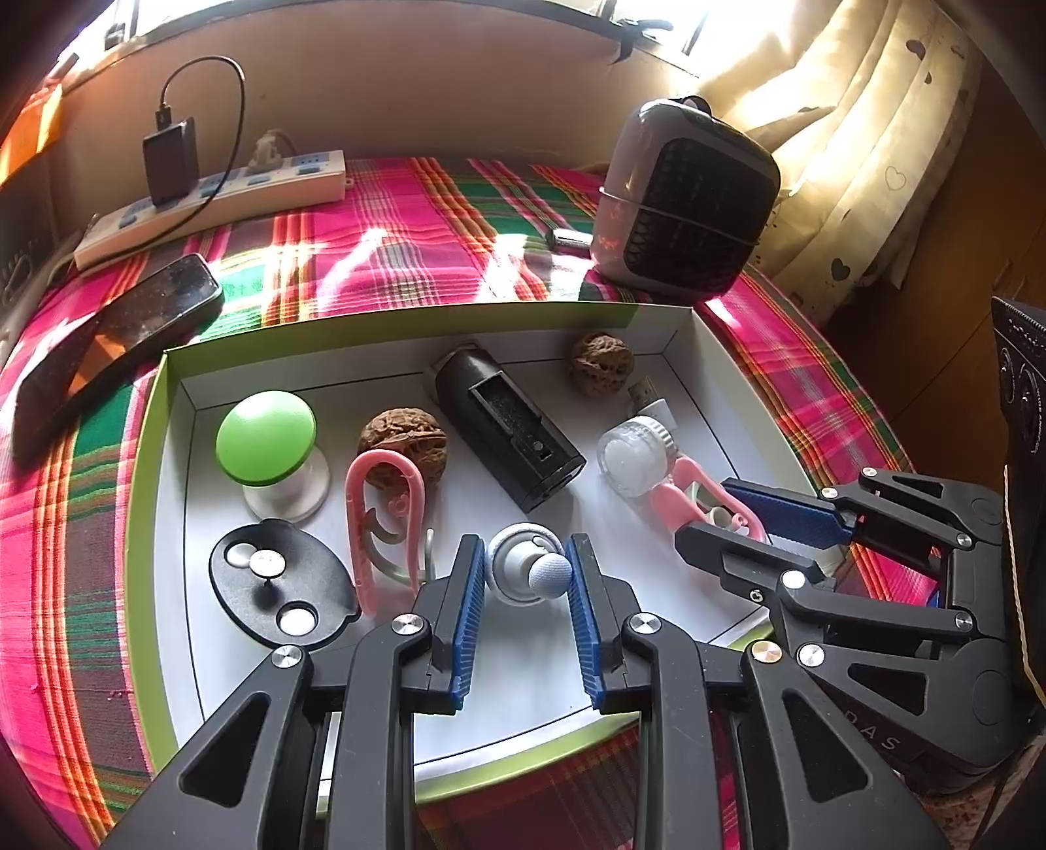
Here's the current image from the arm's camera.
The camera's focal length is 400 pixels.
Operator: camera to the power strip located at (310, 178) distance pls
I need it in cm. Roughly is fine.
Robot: That's 22 cm.
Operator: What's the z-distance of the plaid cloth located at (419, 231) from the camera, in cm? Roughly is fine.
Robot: That's 24 cm.
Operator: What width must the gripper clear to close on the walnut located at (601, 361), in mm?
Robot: 27 mm or so.
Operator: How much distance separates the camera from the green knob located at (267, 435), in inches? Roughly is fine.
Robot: Approximately 4 in.
